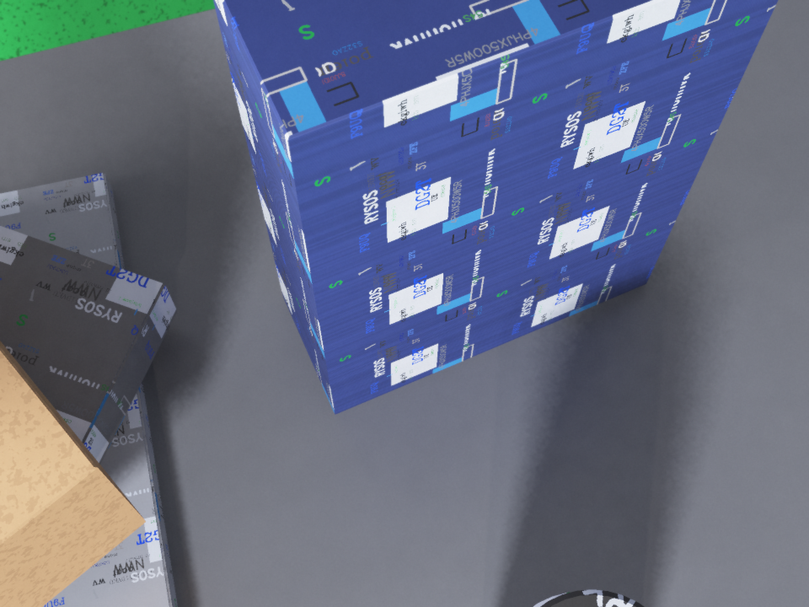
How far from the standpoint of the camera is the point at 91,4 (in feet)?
4.498

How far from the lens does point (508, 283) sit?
0.454m

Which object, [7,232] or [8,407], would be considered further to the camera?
[7,232]

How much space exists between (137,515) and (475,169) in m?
0.189

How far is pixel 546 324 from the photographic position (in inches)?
20.48

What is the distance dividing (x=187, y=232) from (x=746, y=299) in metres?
0.267

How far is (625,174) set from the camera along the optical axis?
1.343ft

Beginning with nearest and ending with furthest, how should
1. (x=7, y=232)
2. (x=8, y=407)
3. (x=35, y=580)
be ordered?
(x=8, y=407) < (x=35, y=580) < (x=7, y=232)

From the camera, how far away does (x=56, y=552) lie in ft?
1.304

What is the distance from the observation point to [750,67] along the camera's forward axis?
0.582m

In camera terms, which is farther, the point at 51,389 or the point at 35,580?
the point at 51,389

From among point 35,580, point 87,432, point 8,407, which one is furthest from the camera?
point 87,432

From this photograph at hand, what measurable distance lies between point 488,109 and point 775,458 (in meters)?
0.253

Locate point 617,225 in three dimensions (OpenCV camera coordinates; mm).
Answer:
(85, -31, 449)

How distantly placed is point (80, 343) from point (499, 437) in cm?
18.5

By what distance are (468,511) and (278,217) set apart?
6.48 inches

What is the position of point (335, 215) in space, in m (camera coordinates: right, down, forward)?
(-0.021, -0.027, 0.343)

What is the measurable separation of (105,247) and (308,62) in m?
0.247

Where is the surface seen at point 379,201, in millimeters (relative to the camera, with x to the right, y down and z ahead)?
(-8, -32, 347)

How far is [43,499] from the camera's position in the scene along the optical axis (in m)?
0.364

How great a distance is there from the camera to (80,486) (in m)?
0.370

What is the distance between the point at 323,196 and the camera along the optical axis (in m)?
0.330
